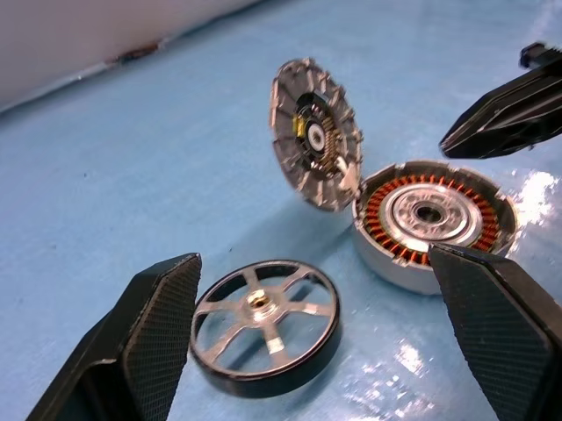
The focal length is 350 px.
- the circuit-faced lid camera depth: 21.2 cm.
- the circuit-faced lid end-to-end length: 9.1 cm.
